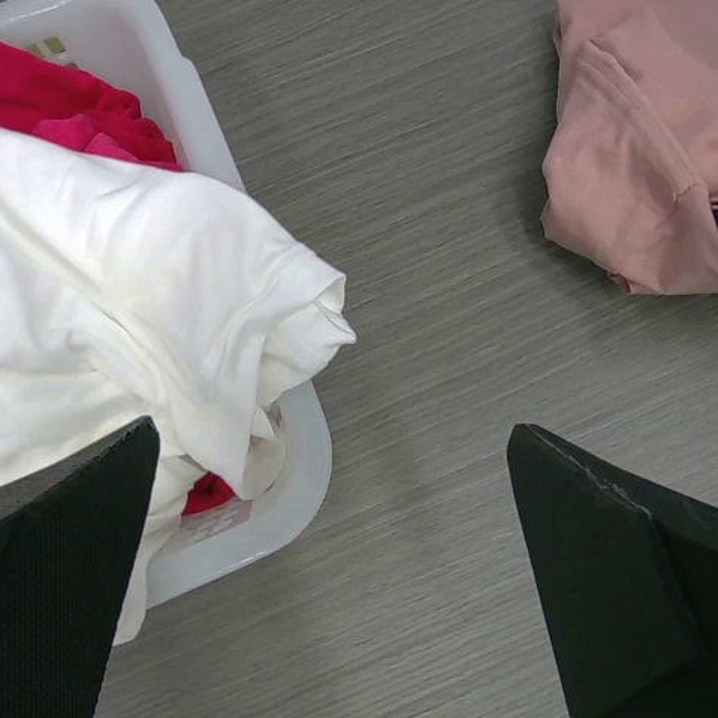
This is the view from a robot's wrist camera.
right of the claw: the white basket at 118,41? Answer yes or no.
no
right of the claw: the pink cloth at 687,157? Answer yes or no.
yes
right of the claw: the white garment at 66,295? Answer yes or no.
no
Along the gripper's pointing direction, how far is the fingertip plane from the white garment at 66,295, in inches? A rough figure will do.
about 3 inches
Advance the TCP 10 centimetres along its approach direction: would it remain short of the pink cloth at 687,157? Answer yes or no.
yes
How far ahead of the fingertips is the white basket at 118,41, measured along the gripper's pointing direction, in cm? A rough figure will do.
about 20 centimetres
